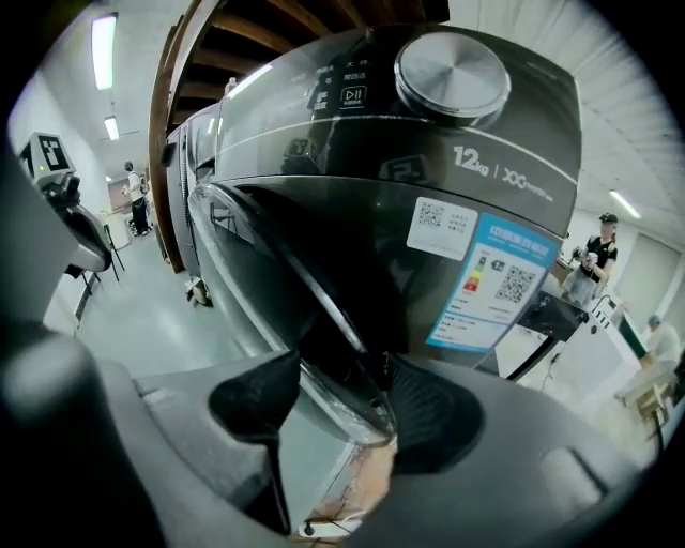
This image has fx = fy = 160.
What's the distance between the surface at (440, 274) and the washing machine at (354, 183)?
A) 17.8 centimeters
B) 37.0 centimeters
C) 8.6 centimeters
C
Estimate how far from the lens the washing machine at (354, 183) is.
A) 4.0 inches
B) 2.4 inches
A
